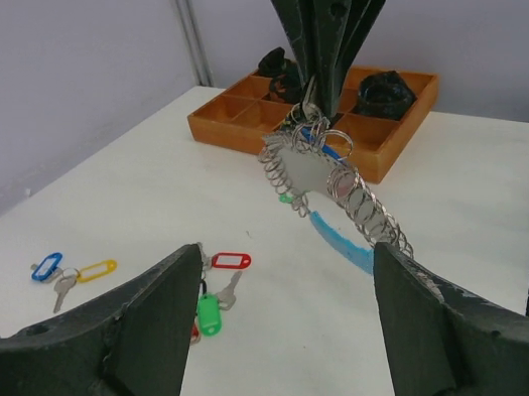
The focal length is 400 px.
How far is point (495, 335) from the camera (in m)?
0.066
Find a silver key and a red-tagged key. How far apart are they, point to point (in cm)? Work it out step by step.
Silver key: at (227, 297), depth ~ 41.7 cm
Red-tagged key: at (224, 259), depth ~ 46.3 cm
Difference across the image ~ 3.6 cm
Depth difference = 46.3 - 41.7 = 4.6 cm
Total distance = sqrt(difference across the image**2 + depth difference**2) = sqrt(3.6**2 + 4.6**2) = 5.8 cm
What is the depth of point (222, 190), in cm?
57.1
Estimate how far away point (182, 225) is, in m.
0.524
